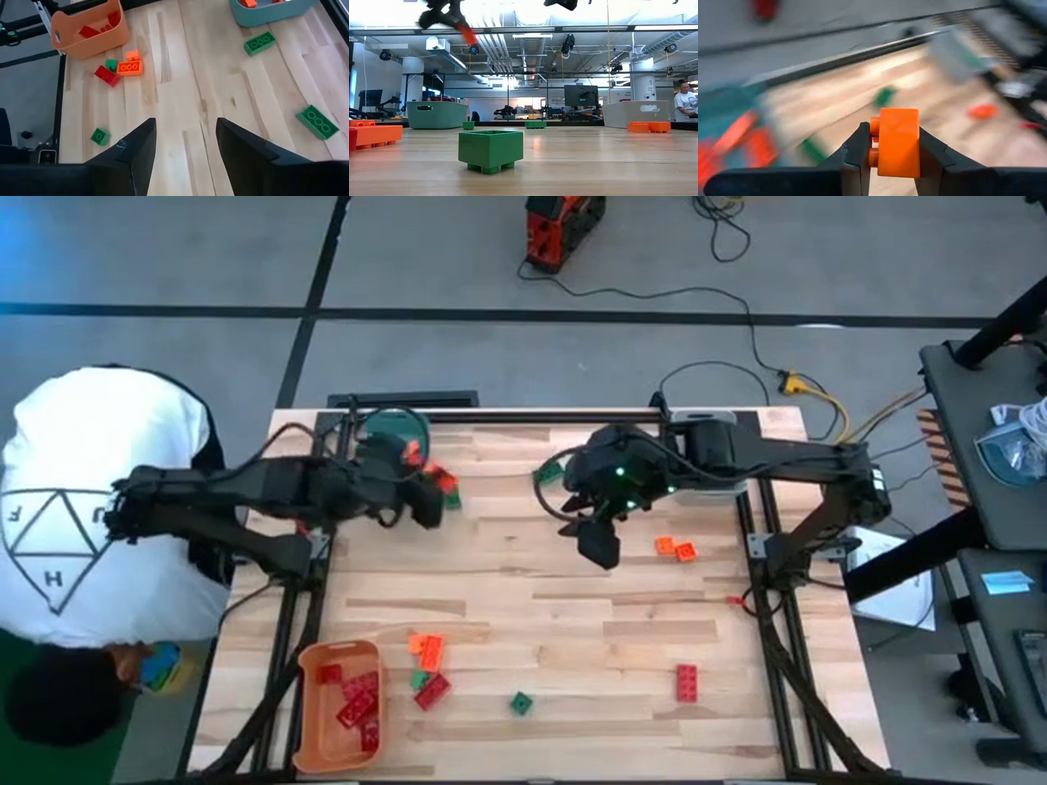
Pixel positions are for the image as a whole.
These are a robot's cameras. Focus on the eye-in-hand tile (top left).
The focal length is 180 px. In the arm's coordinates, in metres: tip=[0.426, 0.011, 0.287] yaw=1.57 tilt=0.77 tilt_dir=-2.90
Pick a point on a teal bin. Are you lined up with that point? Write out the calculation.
Teal bin: pixel (272, 13)
Going straight down, the gripper lands at: (210, 155)
Gap right in the image ≈ 0.170 m
Gap up in the image ≈ 0.308 m
Image right, in the arm's axes = (cos(yaw), sin(yaw)) = (cos(1.57), sin(1.57)) = (0.001, 1.000)
Image up, in the arm's axes = (-sin(yaw), cos(yaw)) = (-1.000, 0.001)
Move = gap right * image right + gap up * image up = 0.170 * (0.001, 1.000) + 0.308 * (-1.000, 0.001) = (-0.308, 0.170) m
Goal = tip + move = (0.426, 0.011) + (-0.308, 0.170) = (0.118, 0.181) m
Length of the move = sqrt((-0.308)^2 + 0.170^2) = 0.352 m
Lined up (within 0.02 m)? 0.352 >= 0.02, so no
